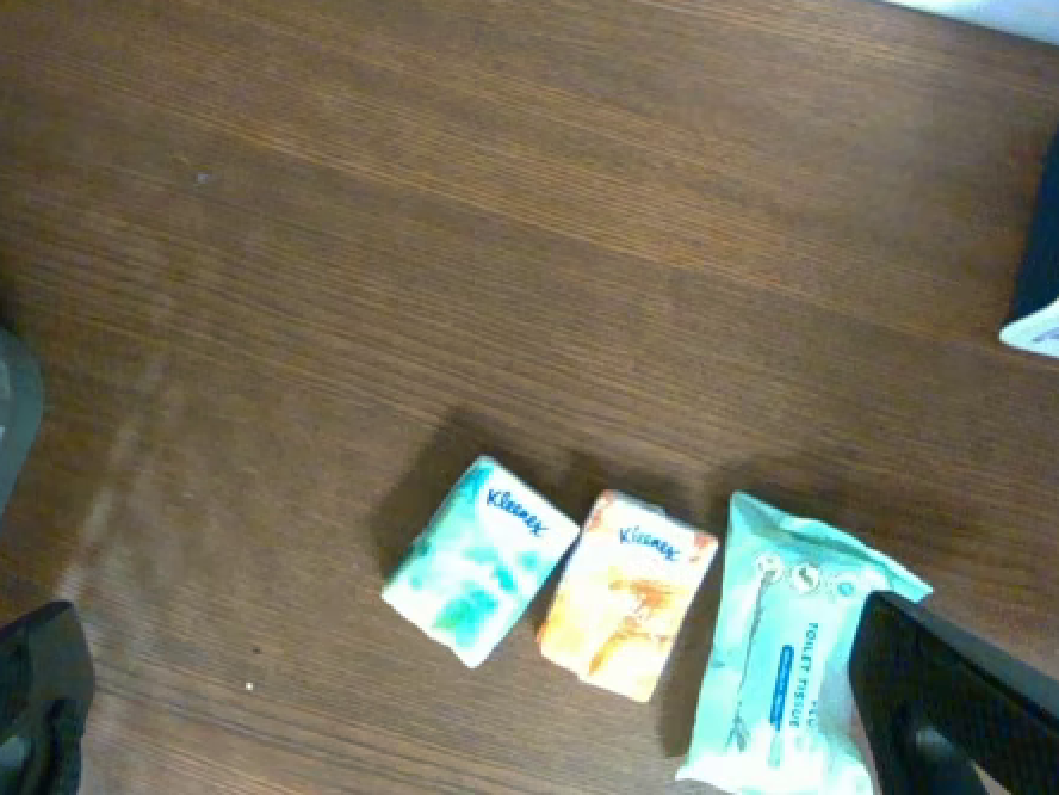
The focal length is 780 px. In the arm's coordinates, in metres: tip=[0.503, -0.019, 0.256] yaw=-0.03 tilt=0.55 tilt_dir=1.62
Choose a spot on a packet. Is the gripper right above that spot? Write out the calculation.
Packet: pixel (492, 543)
Where the gripper would land: (500, 500)
Error right in the image ≈ -0.003 m
Error up in the image ≈ -0.018 m
Image right, in the arm's axes = (cos(yaw), sin(yaw)) = (cos(-0.03), sin(-0.03)) = (1.000, -0.030)
Image up, in the arm's axes = (-sin(yaw), cos(yaw)) = (0.030, 1.000)
Move = error right × image right + error up × image up = -0.003 × (1.000, -0.030) + (-0.018) × (0.030, 1.000) = (-0.004, -0.018) m
Goal = tip + move = (0.503, -0.019) + (-0.004, -0.018) = (0.499, -0.037) m
Distance to move = √((-0.004)² + (-0.018)²) = 0.018 m
Lined up (within 0.02 m)? 0.018 < 0.02, so yes
